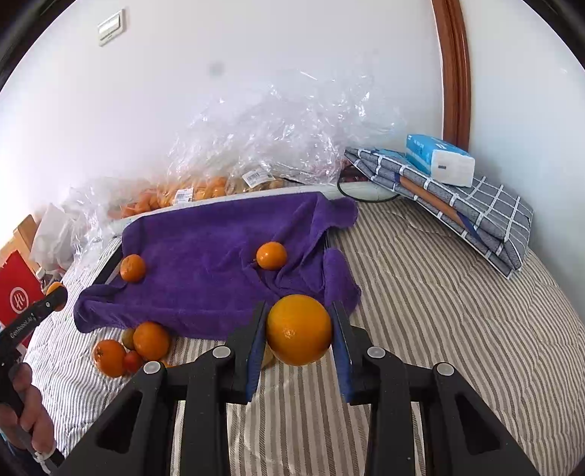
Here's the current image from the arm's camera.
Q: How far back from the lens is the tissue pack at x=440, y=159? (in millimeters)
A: I'd estimate 304 millimeters.
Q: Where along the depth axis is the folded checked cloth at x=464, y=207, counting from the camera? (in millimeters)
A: About 226 millimeters.
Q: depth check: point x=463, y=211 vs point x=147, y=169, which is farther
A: Point x=147, y=169 sits farther back.
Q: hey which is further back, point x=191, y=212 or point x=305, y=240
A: Point x=191, y=212.
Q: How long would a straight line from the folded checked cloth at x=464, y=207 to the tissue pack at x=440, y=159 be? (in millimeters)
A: It comes to 120 millimeters.
